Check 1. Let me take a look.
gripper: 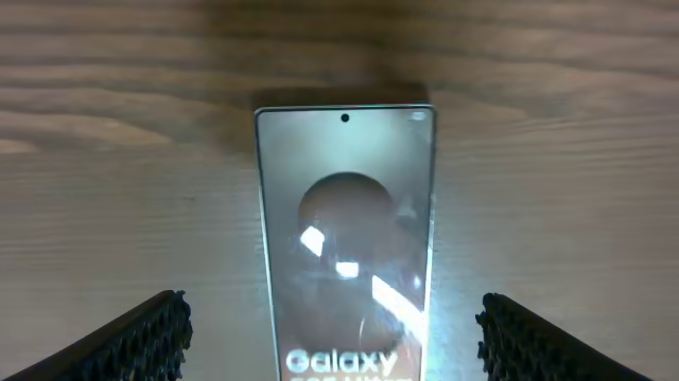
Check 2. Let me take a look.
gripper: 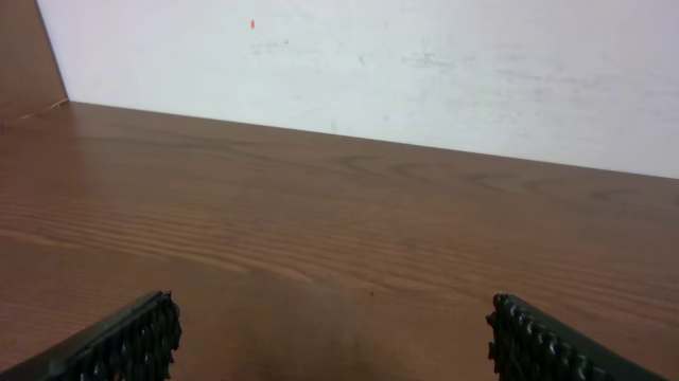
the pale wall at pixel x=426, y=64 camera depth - 53.9 cm
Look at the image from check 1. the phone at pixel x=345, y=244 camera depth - 15.9 cm
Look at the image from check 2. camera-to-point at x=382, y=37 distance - 52.5 cm
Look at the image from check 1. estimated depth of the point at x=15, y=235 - 16.5 cm
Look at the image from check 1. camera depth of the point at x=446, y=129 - 15.6 cm
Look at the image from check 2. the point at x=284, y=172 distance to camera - 47.7 cm
